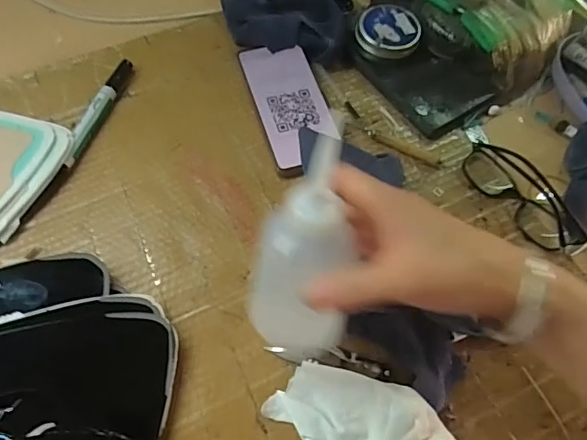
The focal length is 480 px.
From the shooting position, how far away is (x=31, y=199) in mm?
435

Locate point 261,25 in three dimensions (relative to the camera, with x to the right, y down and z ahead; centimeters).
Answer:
(-3.5, -21.0, 52.2)

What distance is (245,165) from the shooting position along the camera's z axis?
48.2 centimetres

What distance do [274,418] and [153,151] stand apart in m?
0.282

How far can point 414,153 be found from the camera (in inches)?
19.47

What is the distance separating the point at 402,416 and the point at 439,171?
24.4cm

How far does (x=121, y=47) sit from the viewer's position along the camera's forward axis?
21.08 inches

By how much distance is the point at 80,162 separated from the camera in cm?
46.8

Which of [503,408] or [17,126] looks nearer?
[503,408]

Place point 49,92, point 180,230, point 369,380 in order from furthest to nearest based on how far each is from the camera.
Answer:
point 49,92
point 180,230
point 369,380

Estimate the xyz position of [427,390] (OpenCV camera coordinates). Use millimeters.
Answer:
(105, 134, 390)

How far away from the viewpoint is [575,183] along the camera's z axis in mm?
489

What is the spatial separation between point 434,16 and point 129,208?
1.253ft

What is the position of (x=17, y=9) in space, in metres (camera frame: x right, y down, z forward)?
(-0.332, -0.253, 0.560)

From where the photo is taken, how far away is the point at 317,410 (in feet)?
1.235

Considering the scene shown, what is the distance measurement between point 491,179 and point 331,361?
0.245 meters

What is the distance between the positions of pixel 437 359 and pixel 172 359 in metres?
0.215

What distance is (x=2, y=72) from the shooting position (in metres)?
0.512

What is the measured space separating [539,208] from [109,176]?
16.49 inches

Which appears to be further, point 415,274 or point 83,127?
point 83,127

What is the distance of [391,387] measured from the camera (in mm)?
382

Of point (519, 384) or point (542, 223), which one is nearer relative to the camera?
point (519, 384)

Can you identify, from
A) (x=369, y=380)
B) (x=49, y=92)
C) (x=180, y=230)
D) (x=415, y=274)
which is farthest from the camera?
(x=49, y=92)
